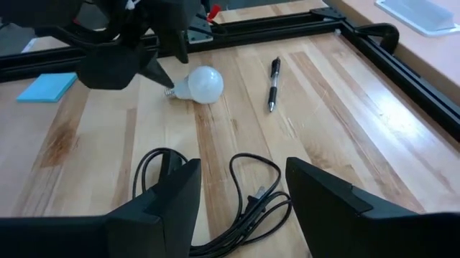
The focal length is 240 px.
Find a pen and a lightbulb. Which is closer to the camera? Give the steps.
Pen: at (277, 61), depth: about 43.2 cm
Lightbulb: at (200, 88), depth: about 35.1 cm
Depths: 35.1 < 43.2
Answer: lightbulb
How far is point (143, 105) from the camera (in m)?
0.39
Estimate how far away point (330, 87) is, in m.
0.39
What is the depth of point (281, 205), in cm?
26.0
